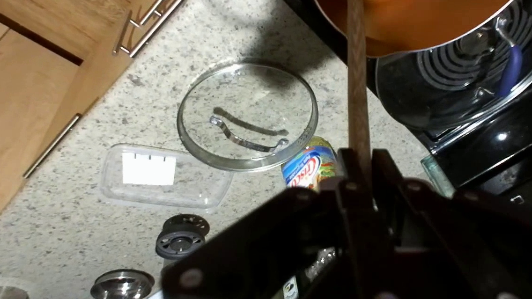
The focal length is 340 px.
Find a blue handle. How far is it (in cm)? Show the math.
Position in the image: (510, 76)
Edge pixels: (504, 97), (519, 46)
Span in the image = sqrt((519 - 504)^2 + (97 - 46)^2) = 53 px
Actual span ≈ 6.9 cm
Depth = focal length * actual span / span in the image = 340 * 6.9 / 53 = 44.3 cm
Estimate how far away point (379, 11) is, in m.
0.402
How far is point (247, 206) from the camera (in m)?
0.746
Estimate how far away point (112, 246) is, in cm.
74.7
